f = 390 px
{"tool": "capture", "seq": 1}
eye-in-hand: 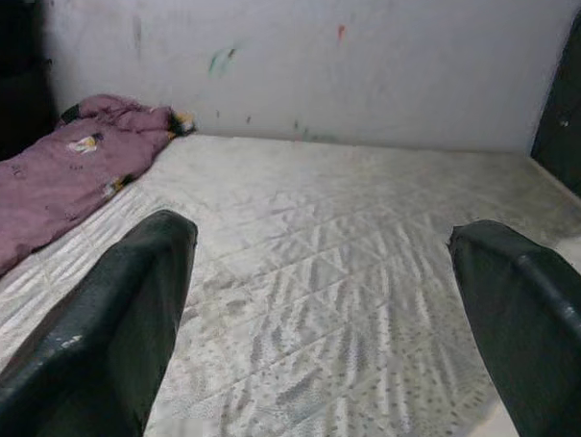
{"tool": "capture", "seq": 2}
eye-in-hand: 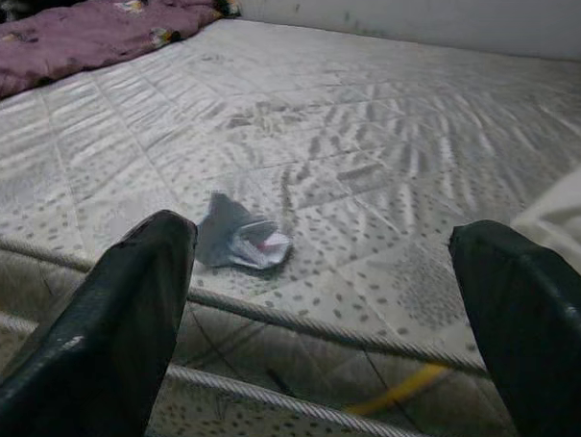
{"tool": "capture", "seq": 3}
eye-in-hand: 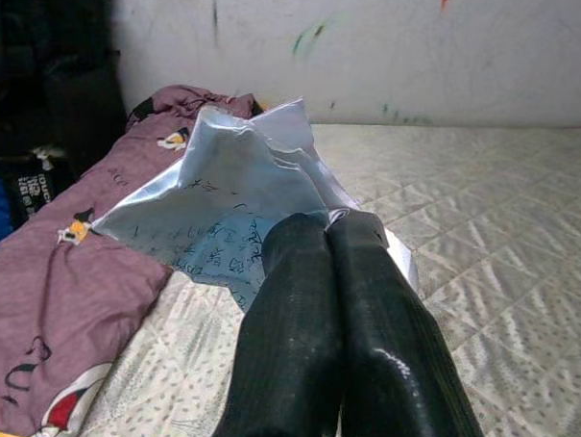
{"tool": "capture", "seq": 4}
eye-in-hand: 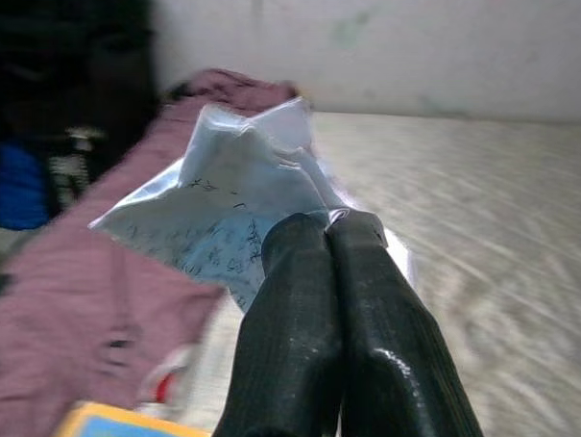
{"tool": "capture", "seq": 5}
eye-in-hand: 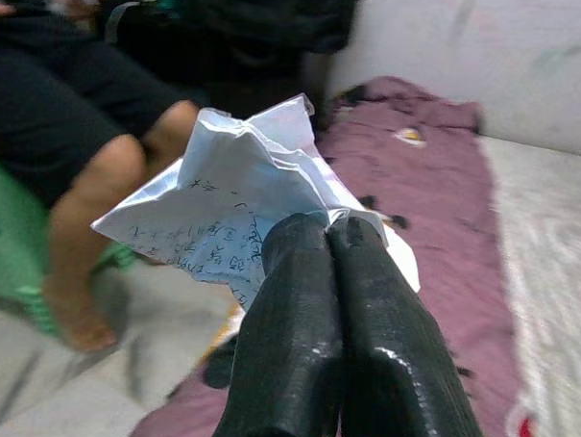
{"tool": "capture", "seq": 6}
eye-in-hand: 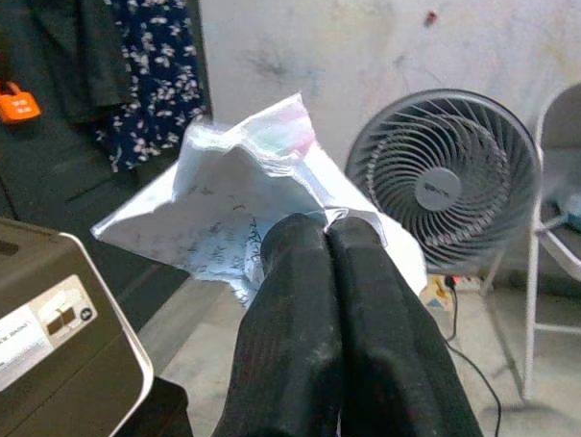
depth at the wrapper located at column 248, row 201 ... 104 mm.
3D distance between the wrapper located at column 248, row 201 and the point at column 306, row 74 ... 1203 mm.
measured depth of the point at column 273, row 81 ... 1263 mm.
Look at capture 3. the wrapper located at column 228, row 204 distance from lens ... 104 mm.
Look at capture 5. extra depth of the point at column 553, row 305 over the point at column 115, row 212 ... 550 mm.
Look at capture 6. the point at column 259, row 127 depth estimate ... 100 mm.
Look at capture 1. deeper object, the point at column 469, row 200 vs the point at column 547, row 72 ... The point at column 547, row 72.
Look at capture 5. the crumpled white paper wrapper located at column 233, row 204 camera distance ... 107 mm.
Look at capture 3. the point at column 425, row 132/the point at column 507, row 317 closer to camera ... The point at column 507, row 317.
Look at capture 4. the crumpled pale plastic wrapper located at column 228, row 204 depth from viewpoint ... 103 mm.
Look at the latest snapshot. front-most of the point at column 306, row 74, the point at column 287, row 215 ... The point at column 287, row 215.
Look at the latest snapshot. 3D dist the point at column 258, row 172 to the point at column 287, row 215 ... 15 mm.
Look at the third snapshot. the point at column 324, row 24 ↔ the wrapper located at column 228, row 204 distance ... 1256 mm.
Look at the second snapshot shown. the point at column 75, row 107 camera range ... 642 mm.
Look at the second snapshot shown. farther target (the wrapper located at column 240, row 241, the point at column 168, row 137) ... The point at column 168, row 137.
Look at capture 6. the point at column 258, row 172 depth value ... 97 mm.
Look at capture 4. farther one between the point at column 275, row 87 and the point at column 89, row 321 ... The point at column 275, row 87.
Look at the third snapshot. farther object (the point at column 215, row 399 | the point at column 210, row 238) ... The point at column 215, row 399.
